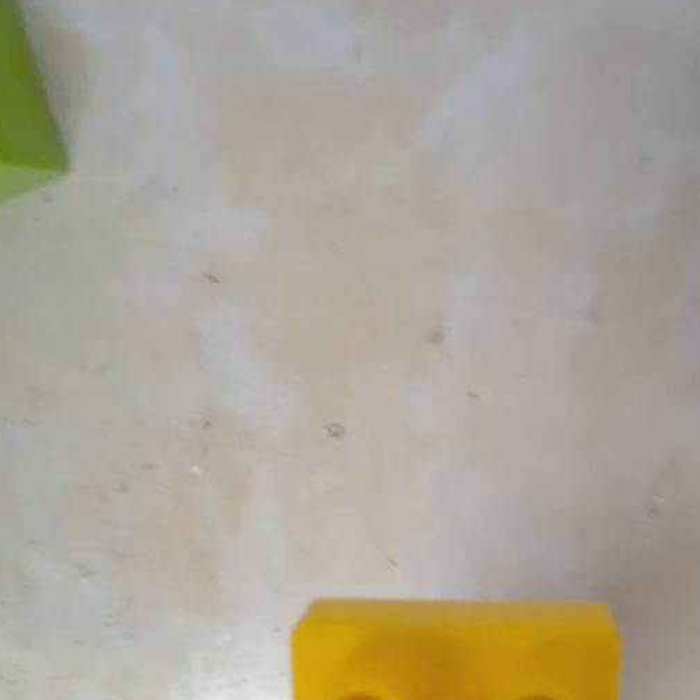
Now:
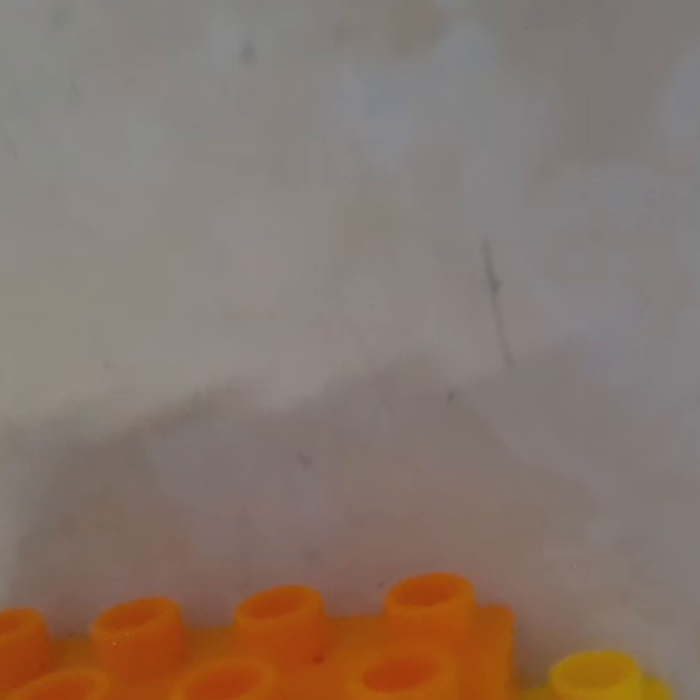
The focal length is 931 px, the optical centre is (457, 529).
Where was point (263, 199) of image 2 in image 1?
out of view
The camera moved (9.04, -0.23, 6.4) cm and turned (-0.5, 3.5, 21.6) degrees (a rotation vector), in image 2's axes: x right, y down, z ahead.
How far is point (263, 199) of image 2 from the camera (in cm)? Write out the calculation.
In image 1: out of view, so can't triangulate
Depth by eye ≈ 8.9 cm
